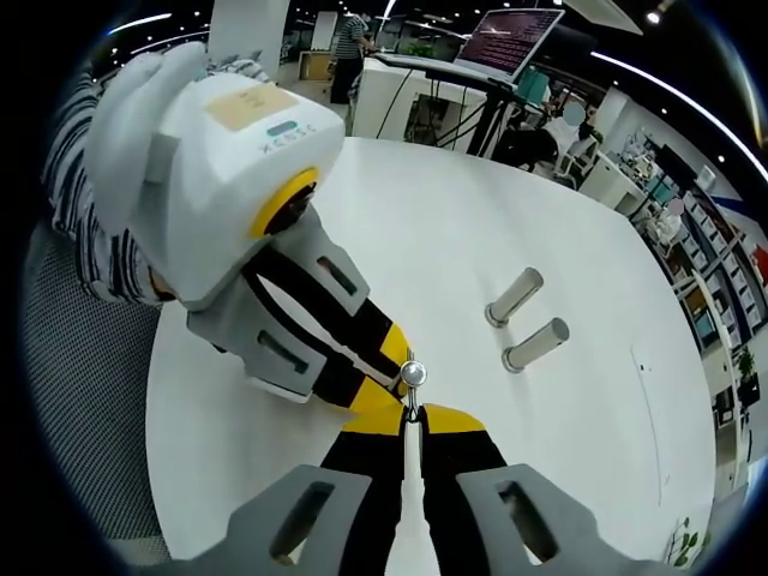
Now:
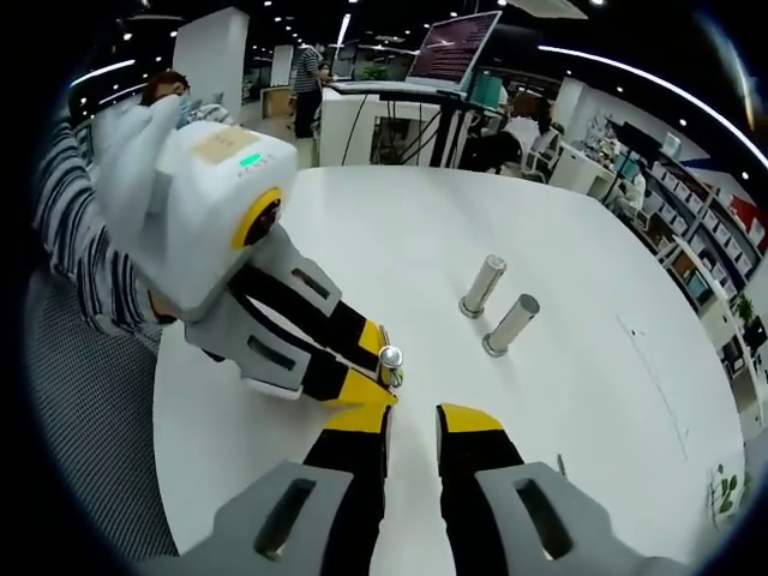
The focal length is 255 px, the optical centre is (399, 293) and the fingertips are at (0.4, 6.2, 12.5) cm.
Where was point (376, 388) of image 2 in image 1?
[390, 399]
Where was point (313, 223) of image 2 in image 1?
[346, 200]
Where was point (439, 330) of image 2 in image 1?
[462, 337]
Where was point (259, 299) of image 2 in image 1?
[278, 285]
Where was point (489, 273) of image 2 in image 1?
[524, 286]
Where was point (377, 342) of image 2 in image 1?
[400, 352]
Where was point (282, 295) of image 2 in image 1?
[304, 284]
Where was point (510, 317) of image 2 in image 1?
[537, 337]
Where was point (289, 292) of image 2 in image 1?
[312, 282]
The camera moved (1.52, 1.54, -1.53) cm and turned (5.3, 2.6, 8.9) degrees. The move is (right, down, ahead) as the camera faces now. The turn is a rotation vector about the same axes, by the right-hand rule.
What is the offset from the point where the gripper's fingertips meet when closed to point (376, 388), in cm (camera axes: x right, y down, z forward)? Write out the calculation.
Match in image 1: (390, 399)
Lens distortion: small
Without the rotation = (390, 399) rotated by (-5.3, -2.6, -8.9) degrees = (397, 429)
Parallax in y = 429 - 388 = 41 px
Pixels from centre = 429 - 293 = 136 px
Depth = (focal length * move down - pixels from centre * move ahead) / parallax = (255 * 1.54 - 136 * (-1.53)) / 41 = (392.7 - (-208.08)) / 41 = 600.78 / 41 = 14.7 cm
Right of the camera ~ -1.4 cm
Down from the camera ~ 5.8 cm
From the fingertips = (right, down, depth) - fingertips = (-1.4, 5.8, 14.7) - (0.4, 6.2, 12.5) = (-1.8, -0.4, 2.2) cm
If I closed now, would that point be between the fingertips? no
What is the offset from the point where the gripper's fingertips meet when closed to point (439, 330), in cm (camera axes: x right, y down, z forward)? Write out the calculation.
Match in image 1: (462, 337)
Lens distortion: small
Without the rotation = (462, 337) rotated by (-5.3, -2.6, -8.9) degrees = (459, 351)
Parallax in y = 351 - 330 = 21 px
Pixels from centre = 351 - 293 = 58 px
Depth = (focal length * move down - pixels from centre * move ahead) / parallax = (255 * 1.54 - 58 * (-1.53)) / 21 = (392.7 - (-88.74)) / 21 = 481.44 / 21 = 22.9 cm
Right of the camera = (x - centre x) * depth / focal length = (439 - 399) * 22.9 / 255 = 3.6 cm
Down from the camera = (y - centre y) * depth / focal length = (330 - 293) * 22.9 / 255 = 3.3 cm
From the fingertips = (right, down, depth) - fingertips = (3.6, 3.3, 22.9) - (0.4, 6.2, 12.5) = (3.2, -2.9, 10.4) cm
If I closed now, would that point be between the fingertips? no
